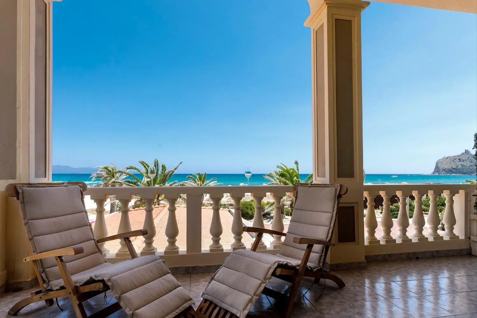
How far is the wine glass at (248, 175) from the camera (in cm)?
541.0
